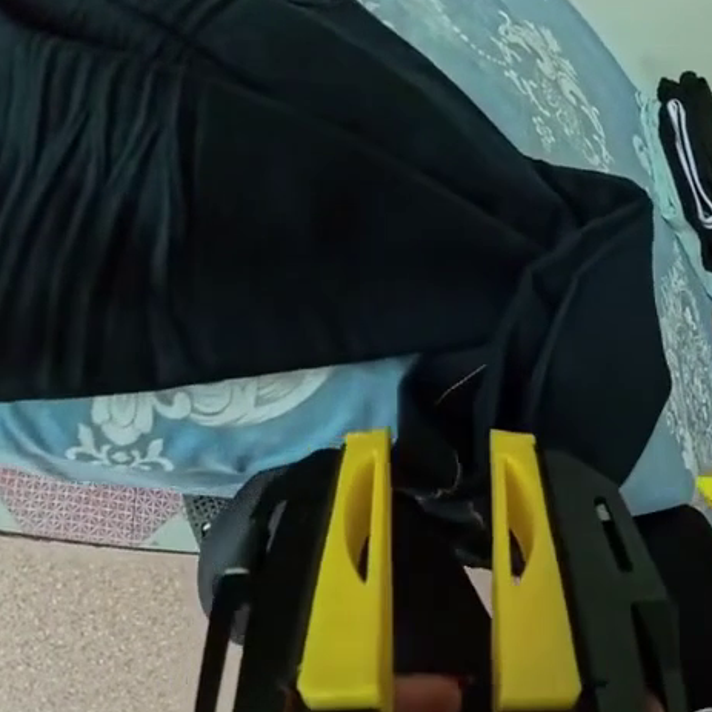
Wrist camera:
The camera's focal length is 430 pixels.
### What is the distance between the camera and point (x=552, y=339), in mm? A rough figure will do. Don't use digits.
Three hundred seven millimetres.

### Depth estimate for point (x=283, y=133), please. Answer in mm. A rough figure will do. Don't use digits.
Two hundred thirty-four millimetres.

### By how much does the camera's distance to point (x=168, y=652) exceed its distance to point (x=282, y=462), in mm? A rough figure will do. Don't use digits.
Four hundred twenty-eight millimetres.

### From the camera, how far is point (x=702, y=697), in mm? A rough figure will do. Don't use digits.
Three hundred seven millimetres.

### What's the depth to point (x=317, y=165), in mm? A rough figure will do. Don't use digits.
Two hundred forty-seven millimetres.

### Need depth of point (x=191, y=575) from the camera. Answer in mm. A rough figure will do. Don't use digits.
Seven hundred seventy-six millimetres.

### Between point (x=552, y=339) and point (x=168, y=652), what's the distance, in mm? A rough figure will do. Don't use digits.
Eight hundred ninety-six millimetres.

